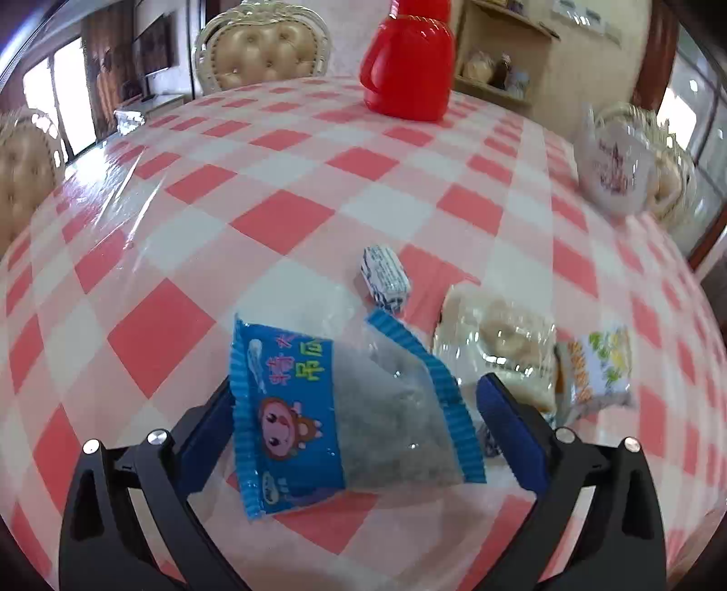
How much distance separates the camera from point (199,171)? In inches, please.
about 8.8in
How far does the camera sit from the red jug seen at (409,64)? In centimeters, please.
about 28.5cm
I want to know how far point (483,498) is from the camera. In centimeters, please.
about 9.3cm
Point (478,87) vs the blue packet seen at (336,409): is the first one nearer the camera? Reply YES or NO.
NO
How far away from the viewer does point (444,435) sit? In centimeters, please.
about 8.6cm
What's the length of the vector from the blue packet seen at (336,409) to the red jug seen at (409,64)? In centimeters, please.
about 42.2cm
